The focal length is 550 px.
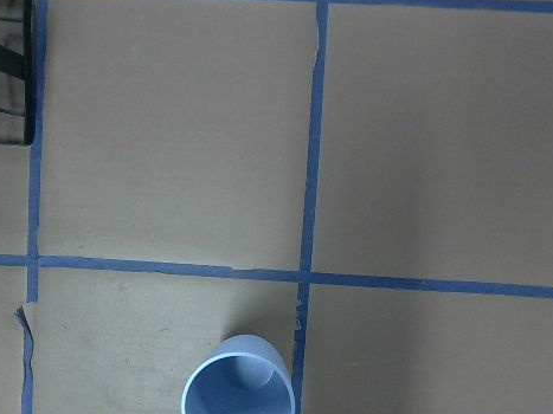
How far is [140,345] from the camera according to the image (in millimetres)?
478

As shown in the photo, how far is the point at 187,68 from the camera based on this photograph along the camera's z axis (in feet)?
1.557

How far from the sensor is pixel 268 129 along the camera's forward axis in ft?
1.559

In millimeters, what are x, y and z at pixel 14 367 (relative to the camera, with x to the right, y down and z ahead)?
(-236, 144, 477)

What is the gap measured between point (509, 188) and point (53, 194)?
39.2 cm

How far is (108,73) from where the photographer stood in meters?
0.475

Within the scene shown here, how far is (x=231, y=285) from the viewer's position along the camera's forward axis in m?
0.477

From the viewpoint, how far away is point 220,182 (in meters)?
0.476

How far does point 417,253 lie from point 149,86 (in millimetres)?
271

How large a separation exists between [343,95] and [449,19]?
10.6 cm

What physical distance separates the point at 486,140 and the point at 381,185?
9.4 centimetres

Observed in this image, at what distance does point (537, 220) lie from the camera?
0.475m

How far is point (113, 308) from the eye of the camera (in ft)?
1.565

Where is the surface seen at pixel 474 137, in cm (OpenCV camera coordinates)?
(16.6, -5.8, 47.5)

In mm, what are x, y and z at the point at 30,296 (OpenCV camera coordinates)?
(-219, 80, 477)

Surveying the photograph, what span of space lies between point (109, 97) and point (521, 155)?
354mm

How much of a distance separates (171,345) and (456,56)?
13.71 inches

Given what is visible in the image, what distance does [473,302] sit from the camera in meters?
0.476
